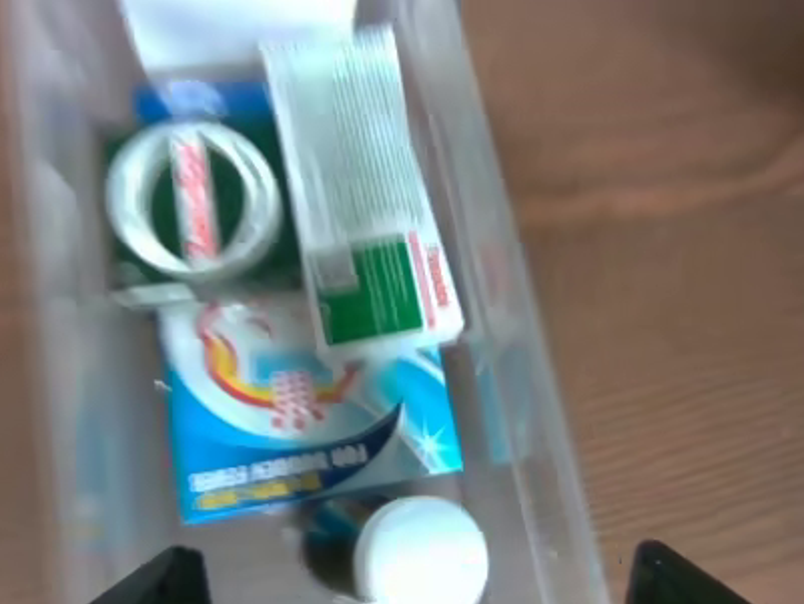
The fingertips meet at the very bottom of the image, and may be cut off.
Given the blue packet at pixel [311, 428] and the tape roll at pixel [191, 197], the closer one to the gripper is the blue packet.
